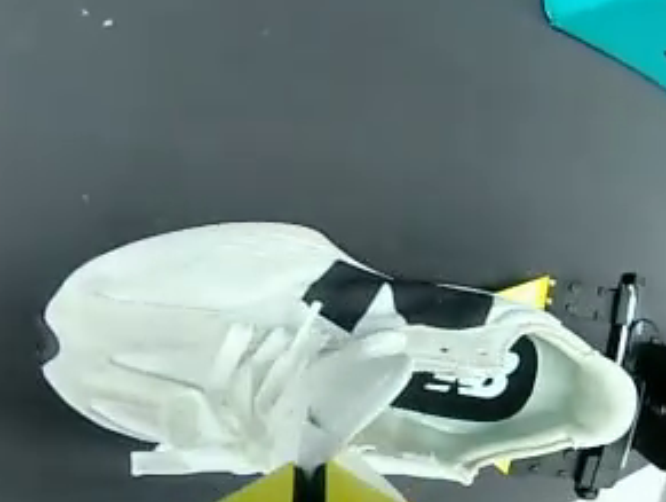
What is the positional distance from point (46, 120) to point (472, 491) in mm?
372

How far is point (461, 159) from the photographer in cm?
29.2

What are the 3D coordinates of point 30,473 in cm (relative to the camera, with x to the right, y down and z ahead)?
(-16.9, 12.2, 21.1)

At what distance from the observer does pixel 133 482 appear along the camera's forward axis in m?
0.23

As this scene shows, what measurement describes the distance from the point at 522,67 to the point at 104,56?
0.27 m

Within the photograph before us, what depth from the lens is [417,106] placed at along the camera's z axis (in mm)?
278

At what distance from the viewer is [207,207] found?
239 mm

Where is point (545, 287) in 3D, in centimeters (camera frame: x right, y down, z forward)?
(12.7, 2.0, 26.8)

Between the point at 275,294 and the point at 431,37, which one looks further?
the point at 431,37

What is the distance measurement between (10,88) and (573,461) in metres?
0.39

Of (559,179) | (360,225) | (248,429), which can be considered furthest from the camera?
(559,179)

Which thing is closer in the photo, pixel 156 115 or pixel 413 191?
pixel 156 115

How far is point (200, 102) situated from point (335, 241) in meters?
0.10

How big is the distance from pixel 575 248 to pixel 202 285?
0.28 metres

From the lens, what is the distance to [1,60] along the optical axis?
0.630ft

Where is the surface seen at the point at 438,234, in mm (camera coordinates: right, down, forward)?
(64, -10, 289)

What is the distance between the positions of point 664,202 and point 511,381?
0.917ft

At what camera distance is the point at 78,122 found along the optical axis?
212mm

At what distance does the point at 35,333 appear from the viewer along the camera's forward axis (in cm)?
21.0

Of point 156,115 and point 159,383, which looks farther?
point 156,115

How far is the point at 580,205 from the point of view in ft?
1.10

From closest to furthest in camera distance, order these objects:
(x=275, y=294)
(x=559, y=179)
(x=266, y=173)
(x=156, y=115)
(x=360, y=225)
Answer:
1. (x=275, y=294)
2. (x=156, y=115)
3. (x=266, y=173)
4. (x=360, y=225)
5. (x=559, y=179)

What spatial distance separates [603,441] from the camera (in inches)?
8.43
